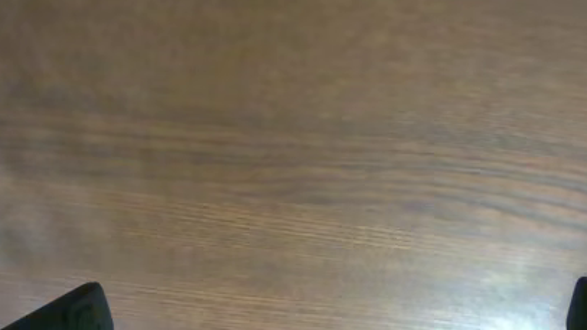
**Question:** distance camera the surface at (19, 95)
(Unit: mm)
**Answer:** 253 mm

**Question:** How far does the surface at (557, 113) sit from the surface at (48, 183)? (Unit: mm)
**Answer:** 281 mm

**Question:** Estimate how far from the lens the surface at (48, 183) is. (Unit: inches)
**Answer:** 10.2 in

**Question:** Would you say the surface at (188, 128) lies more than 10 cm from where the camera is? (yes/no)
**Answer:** Yes

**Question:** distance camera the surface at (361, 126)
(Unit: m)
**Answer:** 0.255 m

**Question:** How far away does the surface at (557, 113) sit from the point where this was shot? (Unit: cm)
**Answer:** 25.3 cm

